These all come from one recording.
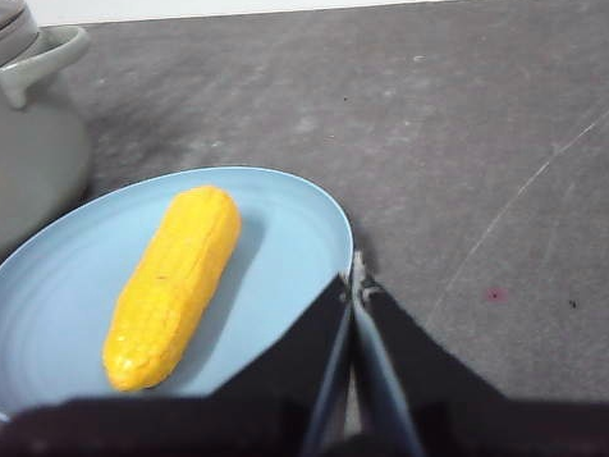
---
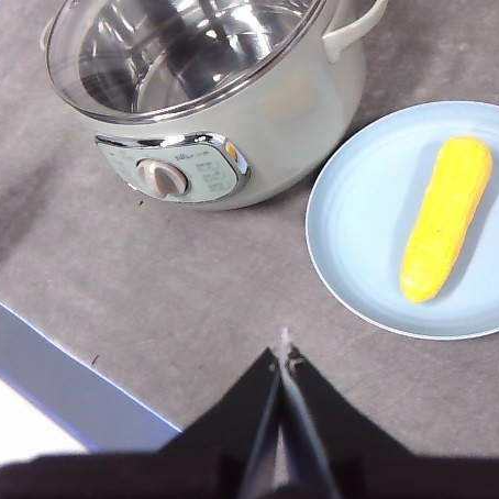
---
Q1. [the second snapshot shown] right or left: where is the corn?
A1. Right.

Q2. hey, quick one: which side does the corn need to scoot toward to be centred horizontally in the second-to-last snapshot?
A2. Right.

